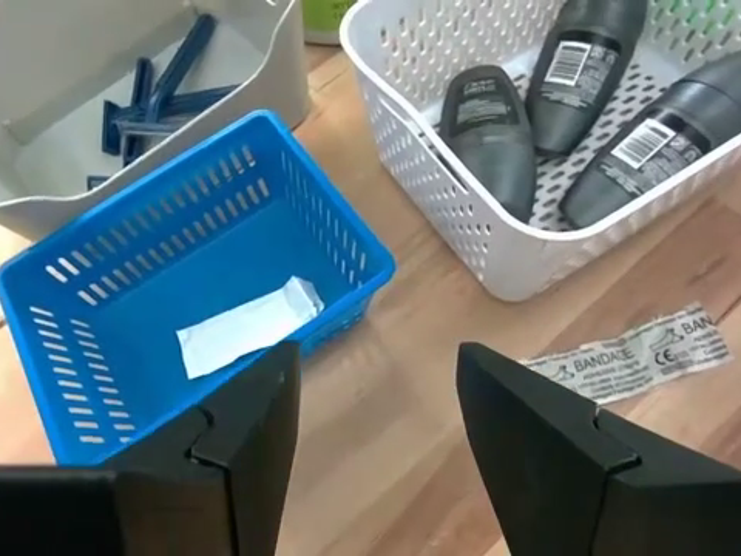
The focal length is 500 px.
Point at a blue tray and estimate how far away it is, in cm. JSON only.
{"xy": [165, 331], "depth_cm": 26.7}
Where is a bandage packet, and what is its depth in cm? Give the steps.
Pixel: (629, 354)
Endpoints: (617, 337), (636, 394)
Size in the image = √((636 - 617)² + (394 - 337)²) = 60 px
Actual size ≈ 2.6 cm
Distance = focal length × actual size / size in the image = 500 × 2.6 / 60 = 21.7 cm
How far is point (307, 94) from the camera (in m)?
0.31
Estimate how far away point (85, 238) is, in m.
0.24
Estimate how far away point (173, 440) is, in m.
0.06
